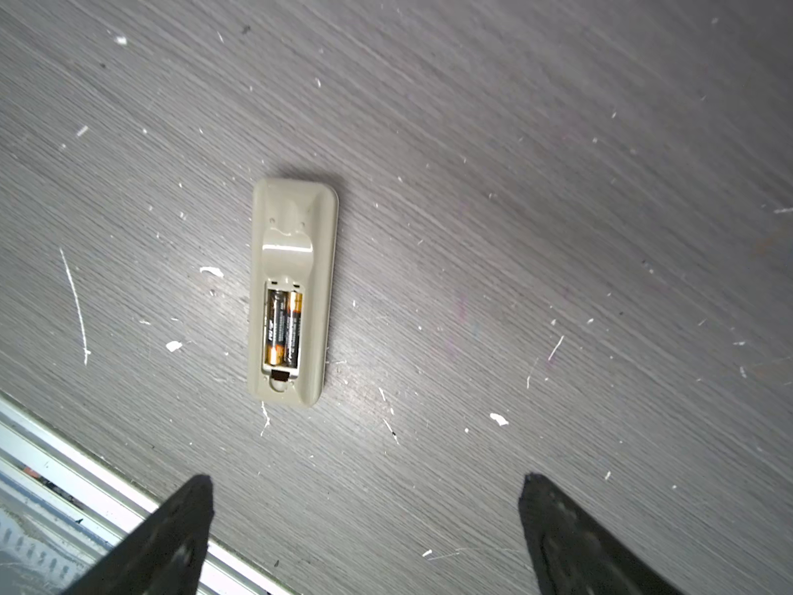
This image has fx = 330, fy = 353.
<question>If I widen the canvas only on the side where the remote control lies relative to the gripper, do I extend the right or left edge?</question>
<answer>left</answer>
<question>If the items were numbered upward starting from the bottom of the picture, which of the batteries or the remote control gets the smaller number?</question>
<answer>the batteries</answer>
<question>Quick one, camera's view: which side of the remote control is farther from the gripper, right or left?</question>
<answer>left</answer>
